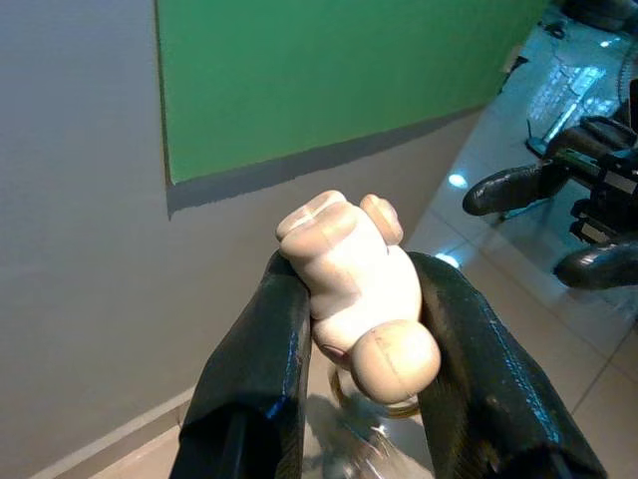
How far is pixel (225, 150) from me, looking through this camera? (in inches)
15.2
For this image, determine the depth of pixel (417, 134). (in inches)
24.5
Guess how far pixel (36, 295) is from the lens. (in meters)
0.385
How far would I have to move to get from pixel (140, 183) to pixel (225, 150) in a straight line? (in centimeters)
8.2
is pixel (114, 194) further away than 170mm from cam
Yes.
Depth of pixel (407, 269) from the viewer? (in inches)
3.4
